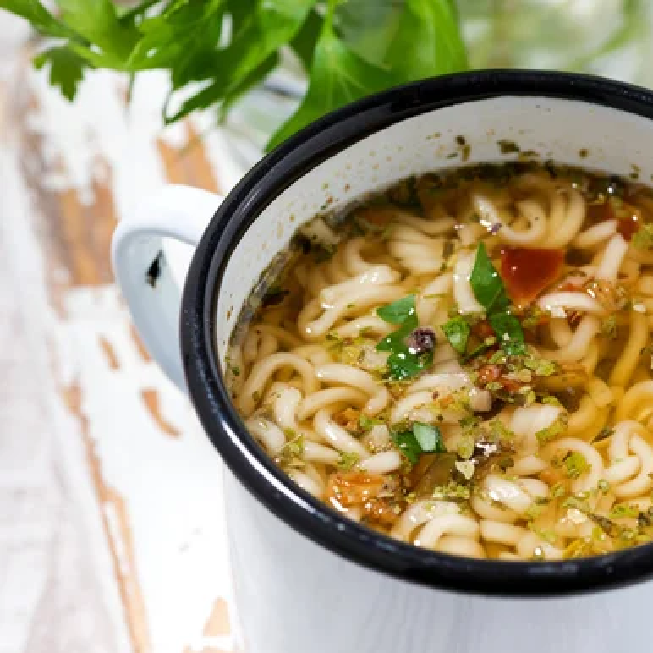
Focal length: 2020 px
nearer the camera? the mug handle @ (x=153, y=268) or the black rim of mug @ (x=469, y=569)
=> Between the mug handle @ (x=153, y=268) and the black rim of mug @ (x=469, y=569), the one closer to the camera is the black rim of mug.
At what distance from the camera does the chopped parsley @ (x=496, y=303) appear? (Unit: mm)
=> The distance from the camera to the chopped parsley @ (x=496, y=303) is 313 millimetres.
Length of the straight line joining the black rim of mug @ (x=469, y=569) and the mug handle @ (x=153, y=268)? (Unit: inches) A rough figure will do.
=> Taking depth into account, the black rim of mug @ (x=469, y=569) and the mug handle @ (x=153, y=268) are 3 inches apart.
